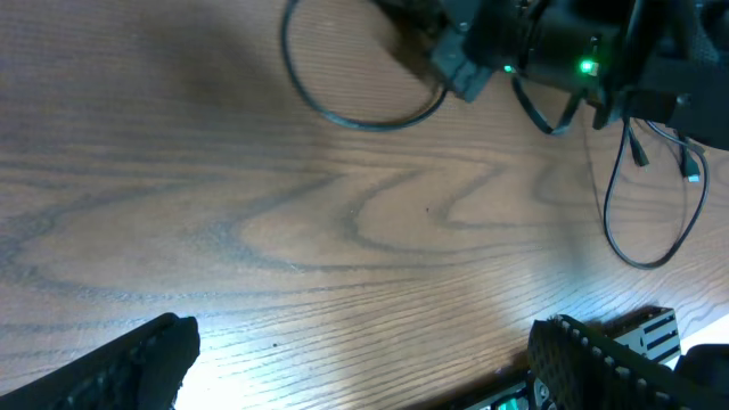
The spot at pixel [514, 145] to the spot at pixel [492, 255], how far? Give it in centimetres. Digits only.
12.5
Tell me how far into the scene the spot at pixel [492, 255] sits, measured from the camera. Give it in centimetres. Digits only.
36.8
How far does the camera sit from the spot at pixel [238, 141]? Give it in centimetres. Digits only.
26.3
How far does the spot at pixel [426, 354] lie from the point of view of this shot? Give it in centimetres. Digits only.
31.9
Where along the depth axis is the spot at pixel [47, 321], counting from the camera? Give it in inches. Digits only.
8.0
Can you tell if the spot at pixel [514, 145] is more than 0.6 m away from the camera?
No.
